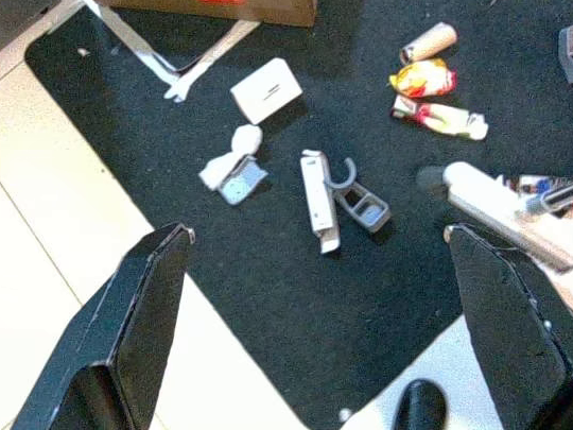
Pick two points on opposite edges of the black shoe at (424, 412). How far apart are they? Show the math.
Physical size ~ 6.6 cm
Edges: (399, 407), (444, 416)
Size in pixels = sqrt((444 - 399)**2 + (416 - 407)**2) = 46 px
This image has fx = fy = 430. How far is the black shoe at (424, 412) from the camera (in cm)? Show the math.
Distance = focal length * physical size / size in pixels = 430 * 6.6 / 46 = 61.7 cm
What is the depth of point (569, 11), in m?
0.749
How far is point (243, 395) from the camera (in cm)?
68.8
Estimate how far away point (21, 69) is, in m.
0.878
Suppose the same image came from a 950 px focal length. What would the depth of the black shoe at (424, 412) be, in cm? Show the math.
Distance = focal length * physical size / size in pixels = 950 * 6.6 / 46 = 136.3 cm
